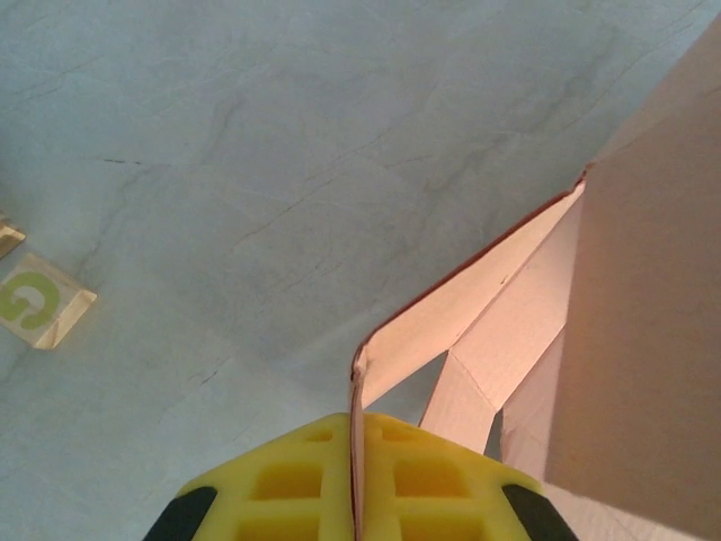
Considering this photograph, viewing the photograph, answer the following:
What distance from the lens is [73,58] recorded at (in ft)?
0.743

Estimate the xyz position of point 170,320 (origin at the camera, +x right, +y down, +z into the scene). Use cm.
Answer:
(-8.2, 2.2, 19.7)

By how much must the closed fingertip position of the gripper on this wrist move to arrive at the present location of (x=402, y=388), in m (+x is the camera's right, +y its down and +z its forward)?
(0.021, 0.016, 0.103)

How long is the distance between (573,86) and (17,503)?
327mm

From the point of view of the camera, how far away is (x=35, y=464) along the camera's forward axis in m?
0.180

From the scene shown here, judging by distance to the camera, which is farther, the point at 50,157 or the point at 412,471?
the point at 50,157

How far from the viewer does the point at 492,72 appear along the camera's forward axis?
0.783 feet

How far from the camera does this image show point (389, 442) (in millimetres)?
78

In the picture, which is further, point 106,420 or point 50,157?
point 50,157

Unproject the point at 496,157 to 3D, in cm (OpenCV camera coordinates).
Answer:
(7.3, -5.9, 22.6)

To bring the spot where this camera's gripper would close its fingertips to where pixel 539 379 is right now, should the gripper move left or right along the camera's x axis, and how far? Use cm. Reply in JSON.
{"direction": "right", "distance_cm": 7.0}

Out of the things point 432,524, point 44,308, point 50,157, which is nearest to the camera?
point 432,524

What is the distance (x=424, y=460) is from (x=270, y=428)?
0.131 m

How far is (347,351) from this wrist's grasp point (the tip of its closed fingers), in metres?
0.105

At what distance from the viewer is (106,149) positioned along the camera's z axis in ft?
0.706

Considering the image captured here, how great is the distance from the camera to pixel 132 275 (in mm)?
201

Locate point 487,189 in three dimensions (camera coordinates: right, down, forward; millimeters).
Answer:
(67, -41, 221)

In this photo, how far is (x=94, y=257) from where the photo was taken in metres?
0.202

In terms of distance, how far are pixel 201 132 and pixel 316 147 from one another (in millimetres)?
58

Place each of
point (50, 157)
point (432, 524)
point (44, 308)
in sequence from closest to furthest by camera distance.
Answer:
1. point (432, 524)
2. point (44, 308)
3. point (50, 157)

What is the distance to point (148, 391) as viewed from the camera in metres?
0.189

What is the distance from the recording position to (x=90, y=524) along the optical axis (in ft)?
0.576

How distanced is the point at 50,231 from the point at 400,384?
17.6 centimetres

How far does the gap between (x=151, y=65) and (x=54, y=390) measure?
16.4 cm

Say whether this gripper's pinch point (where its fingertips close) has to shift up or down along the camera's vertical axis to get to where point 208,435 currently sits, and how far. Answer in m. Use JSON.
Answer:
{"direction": "down", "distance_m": 0.034}

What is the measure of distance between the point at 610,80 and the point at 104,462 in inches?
12.31
